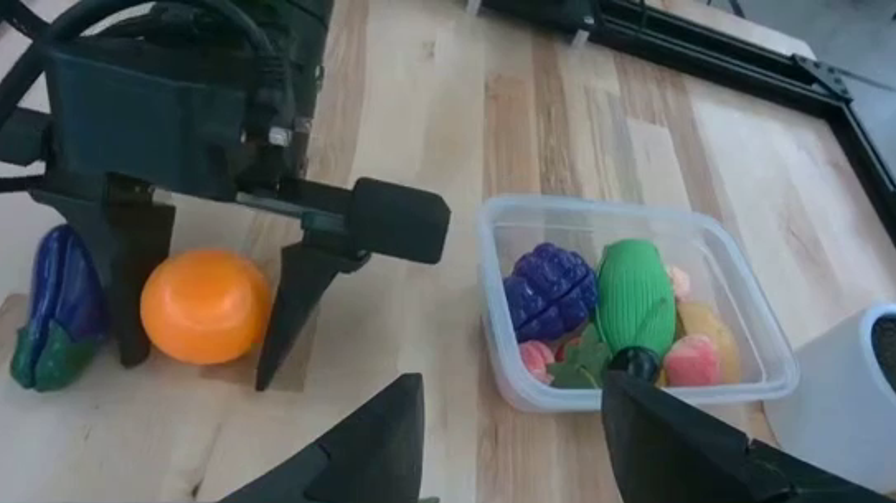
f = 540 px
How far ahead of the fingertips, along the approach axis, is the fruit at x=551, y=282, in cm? 16.9 cm
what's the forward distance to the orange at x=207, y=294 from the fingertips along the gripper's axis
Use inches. 4.3 in
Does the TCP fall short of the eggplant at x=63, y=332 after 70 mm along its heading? yes
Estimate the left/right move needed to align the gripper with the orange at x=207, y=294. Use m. left: 0.116 m
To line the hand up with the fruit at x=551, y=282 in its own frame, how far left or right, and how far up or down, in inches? right: 1.3 in / down: 1.3 in
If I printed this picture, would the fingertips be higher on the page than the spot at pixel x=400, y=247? no
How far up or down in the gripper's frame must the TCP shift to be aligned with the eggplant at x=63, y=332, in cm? down: 3.0 cm
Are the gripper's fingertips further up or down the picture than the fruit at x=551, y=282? down
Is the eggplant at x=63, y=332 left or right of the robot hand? left
